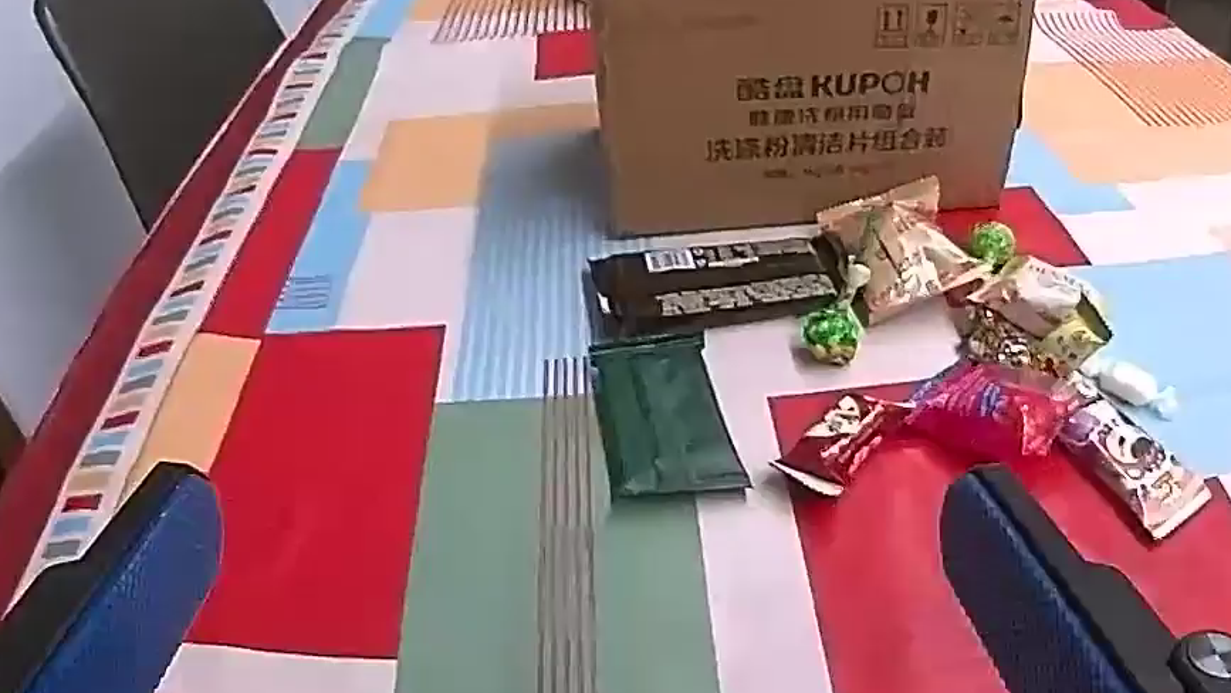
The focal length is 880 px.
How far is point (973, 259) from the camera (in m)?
0.391
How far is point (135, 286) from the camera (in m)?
0.471
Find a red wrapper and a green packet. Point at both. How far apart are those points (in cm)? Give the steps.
Red wrapper: at (822, 459), depth ~ 31.1 cm
Green packet: at (665, 433), depth ~ 34.3 cm
Difference across the image ~ 5.7 cm
Depth difference = 34.3 - 31.1 = 3.2 cm
Distance = sqrt(difference across the image**2 + depth difference**2) = sqrt(5.7**2 + 3.2**2) = 6.5 cm
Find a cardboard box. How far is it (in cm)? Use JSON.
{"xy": [791, 54], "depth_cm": 40.8}
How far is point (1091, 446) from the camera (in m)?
0.303
